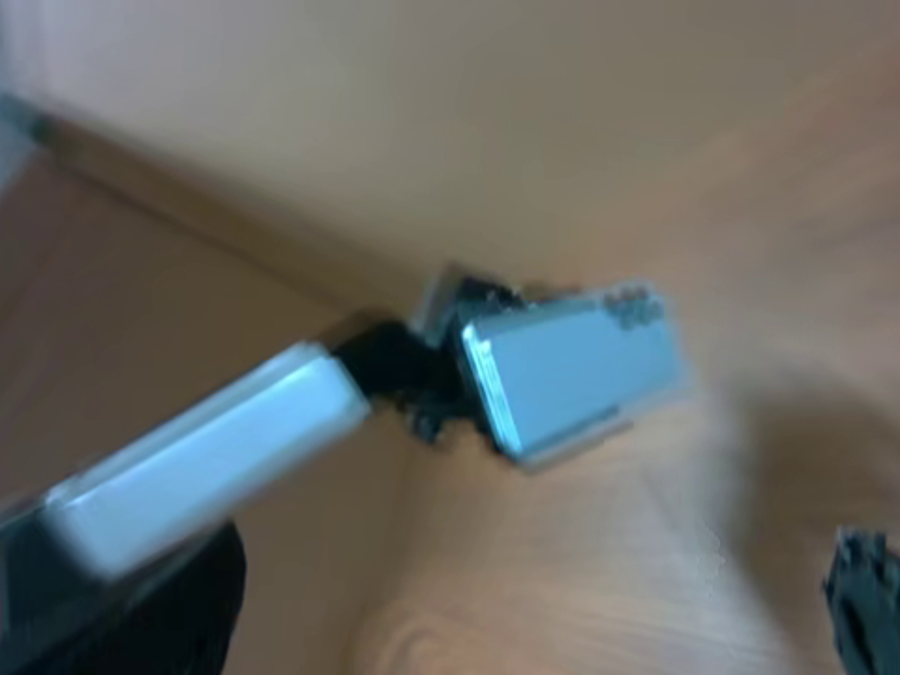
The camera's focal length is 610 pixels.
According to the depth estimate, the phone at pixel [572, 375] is 34.1 cm from the camera.
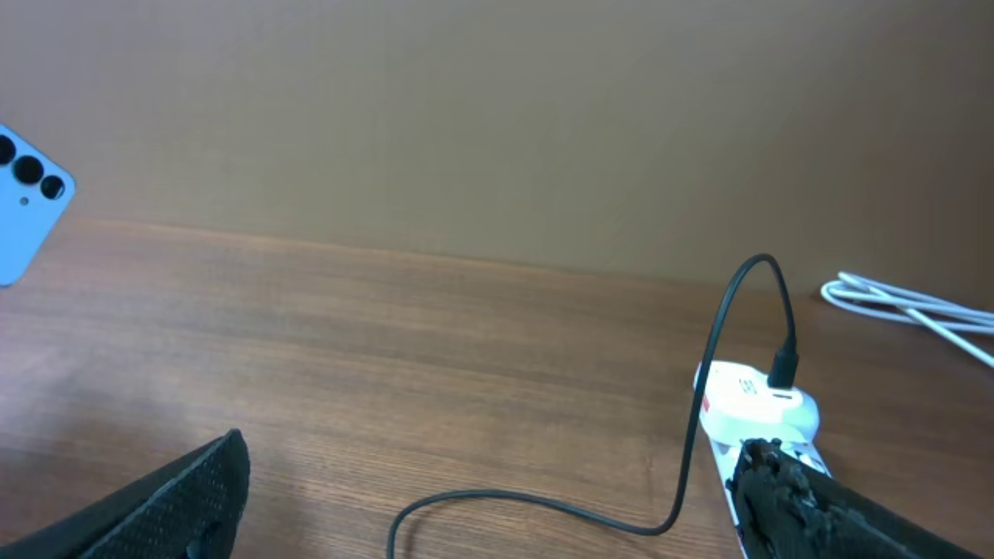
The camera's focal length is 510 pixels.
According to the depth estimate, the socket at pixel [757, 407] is 32.3 cm from the camera.
